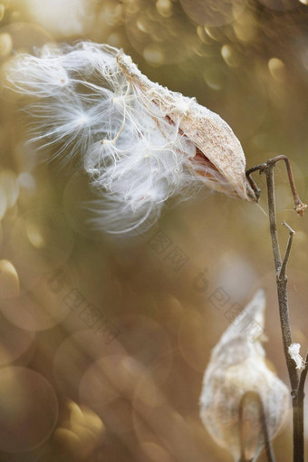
What's the camera's distance to the small twig @ x=286, y=251? Give it in centimeters. No need to be exact. Just the number.

24

Is the separation between the milkweed seed pod @ x=127, y=132 and the camera under 60 cm?

Yes.

What is the distance between the camera and the spot at pixel x=21, y=213? Give it in centimeters. No need to be exact. Just the number.

32

Depth-wise, how much farther is the spot at pixel x=68, y=336 than the spot at pixel x=294, y=351? Give it in centimeters. No need to be exact. Just the number.

7

Looking at this photo, what's the depth of the spot at pixel x=88, y=189? Give it in centimeters. No need to be exact. Just the number.

32

